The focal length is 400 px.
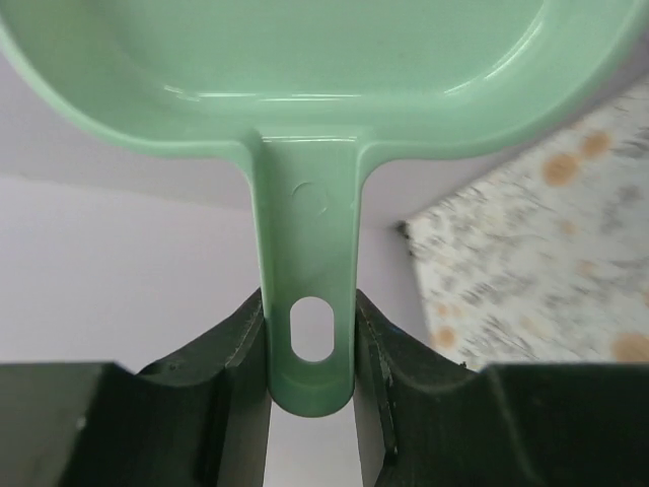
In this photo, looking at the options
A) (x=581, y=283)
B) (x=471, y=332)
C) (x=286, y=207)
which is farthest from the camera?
(x=471, y=332)

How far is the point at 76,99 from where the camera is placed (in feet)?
0.307

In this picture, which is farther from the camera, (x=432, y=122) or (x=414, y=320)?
(x=414, y=320)

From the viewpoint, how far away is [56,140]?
0.386 meters

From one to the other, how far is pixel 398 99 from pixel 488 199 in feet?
1.455

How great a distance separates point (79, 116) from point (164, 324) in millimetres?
386

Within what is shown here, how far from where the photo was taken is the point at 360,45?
110mm

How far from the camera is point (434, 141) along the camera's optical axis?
0.303 ft

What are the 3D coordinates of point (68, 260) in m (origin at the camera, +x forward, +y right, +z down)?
(0.421, -0.265, 0.014)

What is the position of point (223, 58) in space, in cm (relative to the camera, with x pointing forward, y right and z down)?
(11.4, -2.7, -5.4)

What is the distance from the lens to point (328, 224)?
105mm

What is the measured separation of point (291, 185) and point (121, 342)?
38.8cm

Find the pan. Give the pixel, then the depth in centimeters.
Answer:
(305, 61), 11.3 centimeters

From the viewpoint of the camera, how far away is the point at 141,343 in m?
0.422

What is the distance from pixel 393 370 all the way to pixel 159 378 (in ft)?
0.133

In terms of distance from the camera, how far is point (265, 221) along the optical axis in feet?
0.338

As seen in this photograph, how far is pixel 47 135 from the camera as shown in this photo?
1.241 ft

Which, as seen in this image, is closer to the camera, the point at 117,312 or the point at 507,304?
the point at 117,312
